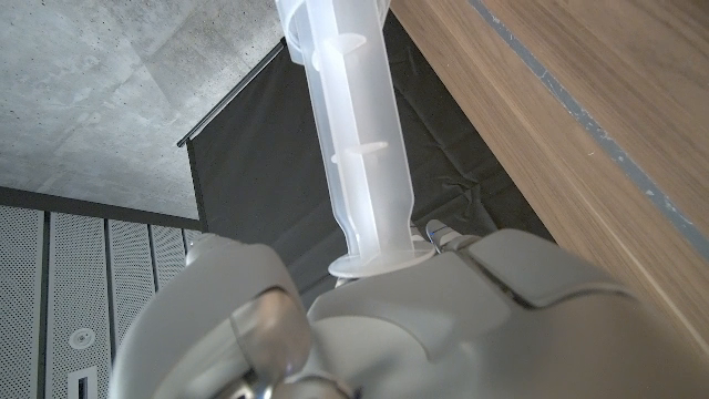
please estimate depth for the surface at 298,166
Close to 74.9 centimetres.
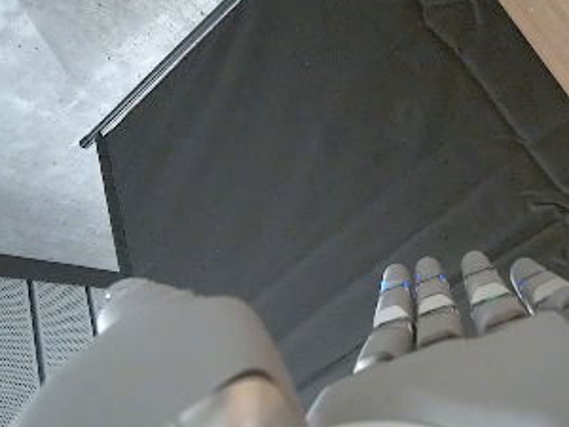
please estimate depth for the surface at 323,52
Close to 81.7 centimetres.
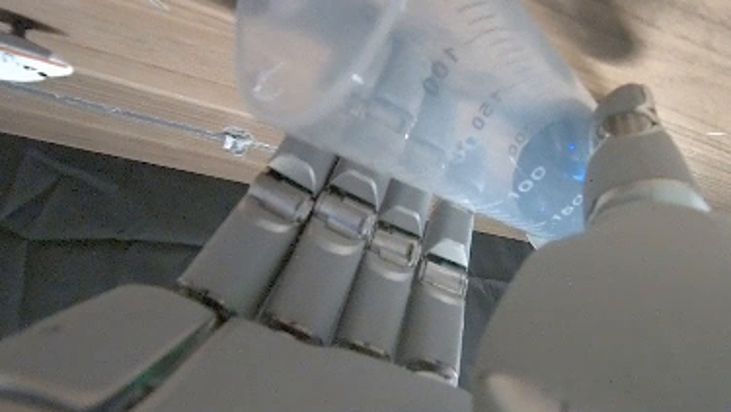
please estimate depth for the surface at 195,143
Close to 35.4 centimetres.
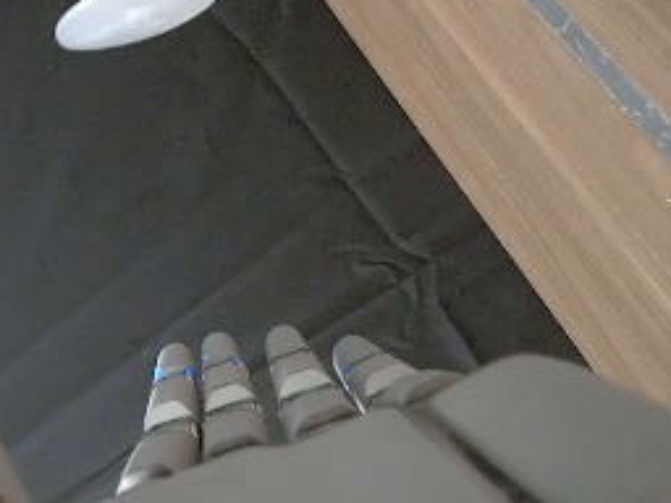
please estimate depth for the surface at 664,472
Close to 6.5 centimetres.
